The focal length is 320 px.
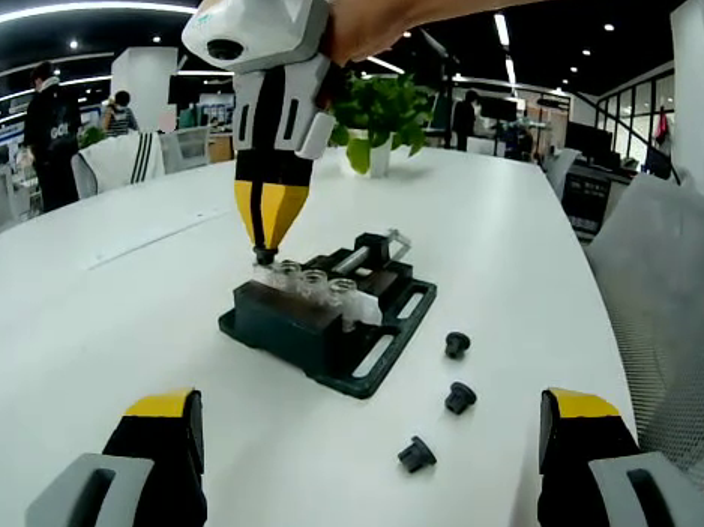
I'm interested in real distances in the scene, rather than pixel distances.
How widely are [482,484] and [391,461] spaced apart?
0.163 ft

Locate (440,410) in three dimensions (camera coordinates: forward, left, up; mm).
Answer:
(170, -52, -88)

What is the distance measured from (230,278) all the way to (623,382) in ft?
1.235

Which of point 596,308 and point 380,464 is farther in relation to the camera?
point 596,308

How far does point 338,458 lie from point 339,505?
2.8 cm

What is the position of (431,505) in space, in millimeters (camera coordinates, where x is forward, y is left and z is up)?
(115, -36, -115)

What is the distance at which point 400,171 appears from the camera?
93.6 centimetres

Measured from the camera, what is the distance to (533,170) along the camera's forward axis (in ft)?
4.263

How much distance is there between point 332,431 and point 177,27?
19.850 feet

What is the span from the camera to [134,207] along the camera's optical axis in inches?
22.98

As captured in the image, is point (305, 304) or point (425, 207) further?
point (425, 207)

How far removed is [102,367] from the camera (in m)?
0.179

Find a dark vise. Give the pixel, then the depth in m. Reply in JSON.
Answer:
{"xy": [379, 355], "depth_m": 0.215}

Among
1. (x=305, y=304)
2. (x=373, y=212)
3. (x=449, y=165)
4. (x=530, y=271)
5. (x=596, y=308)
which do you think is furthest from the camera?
(x=449, y=165)

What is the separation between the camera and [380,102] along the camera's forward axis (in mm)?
722

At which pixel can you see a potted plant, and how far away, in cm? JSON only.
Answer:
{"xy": [382, 113], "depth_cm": 72.4}

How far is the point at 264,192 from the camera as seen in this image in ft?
0.653

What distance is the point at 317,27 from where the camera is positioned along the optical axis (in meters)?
0.152

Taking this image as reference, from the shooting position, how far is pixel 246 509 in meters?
0.110
